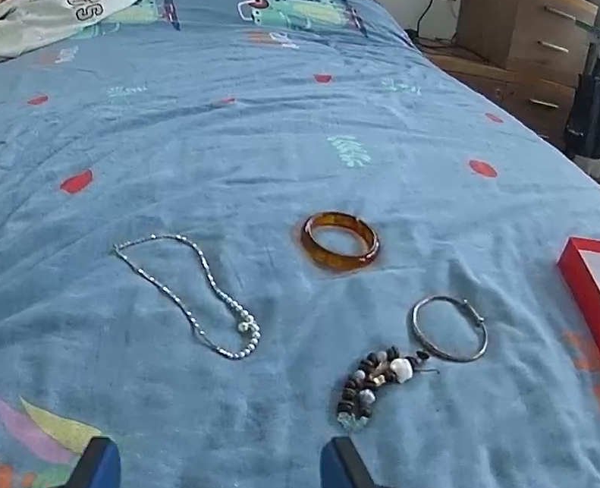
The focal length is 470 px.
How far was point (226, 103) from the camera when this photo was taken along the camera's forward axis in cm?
71.6

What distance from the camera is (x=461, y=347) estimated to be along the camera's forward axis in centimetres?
36.0

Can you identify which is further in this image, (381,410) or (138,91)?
(138,91)

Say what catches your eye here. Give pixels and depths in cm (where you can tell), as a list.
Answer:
- white garment [46,15]: 112.9 cm
- amber bangle [340,243]
- silver bead necklace [198,300]
- thin silver bangle [450,328]

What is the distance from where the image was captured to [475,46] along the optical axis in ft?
6.053

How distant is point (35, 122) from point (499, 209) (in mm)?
692

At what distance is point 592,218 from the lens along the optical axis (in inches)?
22.77

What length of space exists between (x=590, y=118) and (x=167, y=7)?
158.1 centimetres

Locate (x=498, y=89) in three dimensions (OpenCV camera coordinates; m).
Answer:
(0.828, -0.656, 1.731)

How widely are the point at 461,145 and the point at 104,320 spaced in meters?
0.598

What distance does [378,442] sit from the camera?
0.949 feet

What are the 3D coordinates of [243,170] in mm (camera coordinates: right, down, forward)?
(-64, -86, 536)

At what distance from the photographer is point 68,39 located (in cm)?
112.4

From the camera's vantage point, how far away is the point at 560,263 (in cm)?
47.5

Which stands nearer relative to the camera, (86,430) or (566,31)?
(86,430)

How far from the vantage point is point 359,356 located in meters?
0.340

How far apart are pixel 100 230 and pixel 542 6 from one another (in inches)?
74.53

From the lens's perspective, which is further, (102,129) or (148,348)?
(102,129)
